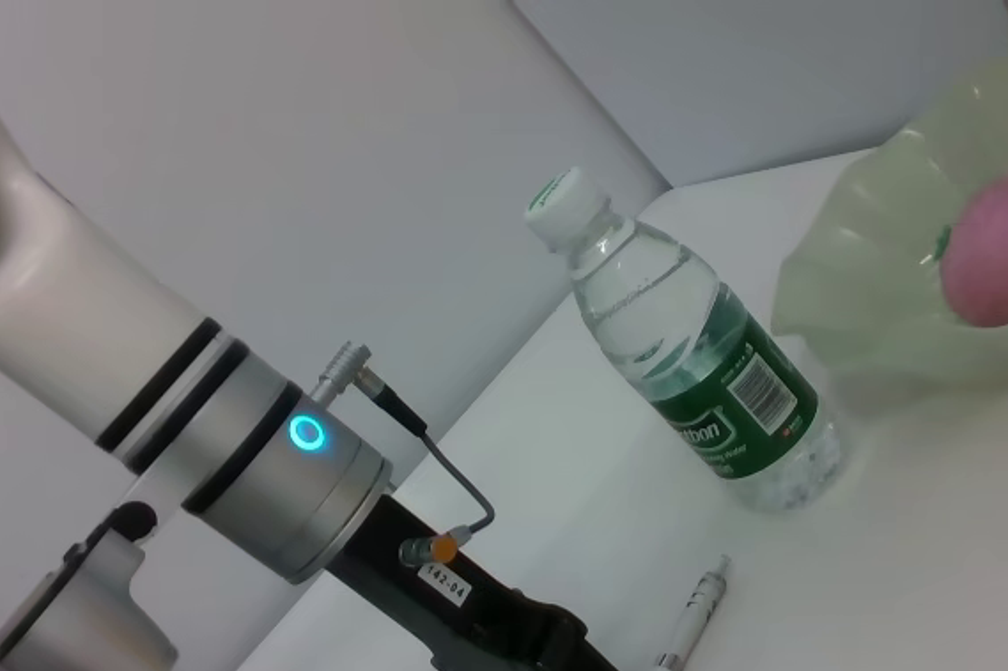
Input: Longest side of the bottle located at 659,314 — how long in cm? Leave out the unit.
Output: 18.0
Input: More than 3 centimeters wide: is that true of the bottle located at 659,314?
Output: yes
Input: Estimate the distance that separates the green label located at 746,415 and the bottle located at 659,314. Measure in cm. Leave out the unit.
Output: 5.8
